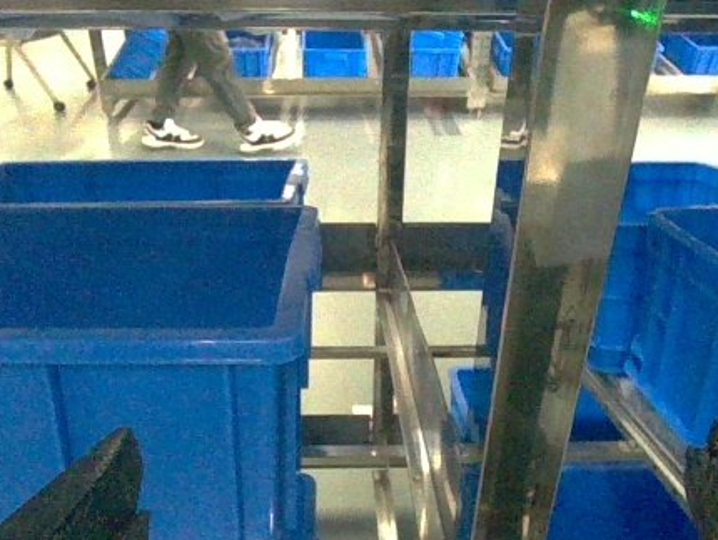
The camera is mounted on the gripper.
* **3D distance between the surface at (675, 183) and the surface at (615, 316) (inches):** 20.0
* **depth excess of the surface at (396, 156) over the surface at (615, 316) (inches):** 13.3
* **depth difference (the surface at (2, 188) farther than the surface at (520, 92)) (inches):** 29.3
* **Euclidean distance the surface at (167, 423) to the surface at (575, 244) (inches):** 10.0
